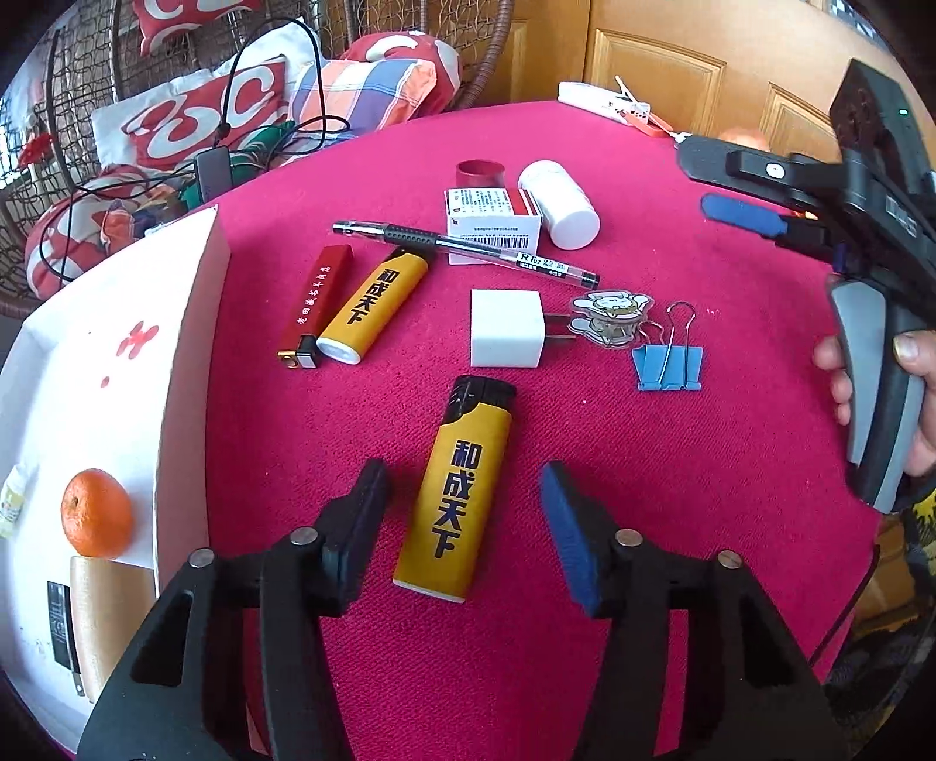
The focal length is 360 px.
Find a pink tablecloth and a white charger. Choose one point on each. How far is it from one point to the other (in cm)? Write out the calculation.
Pink tablecloth: at (673, 498), depth ≈ 11.7 cm
White charger: at (506, 337), depth ≈ 13.3 cm
Gap in the image plane ≈ 9.0 cm
Depth gap = 13.3 − 11.7 = 1.6 cm
Distance = √(gap in the image plane² + depth gap²) = √(9.0² + 1.6²) = 9.1 cm
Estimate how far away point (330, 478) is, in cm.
12.3
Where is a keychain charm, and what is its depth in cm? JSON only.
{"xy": [612, 311], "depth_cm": 15.0}
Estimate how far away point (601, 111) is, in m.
0.42
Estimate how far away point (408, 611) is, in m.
0.10
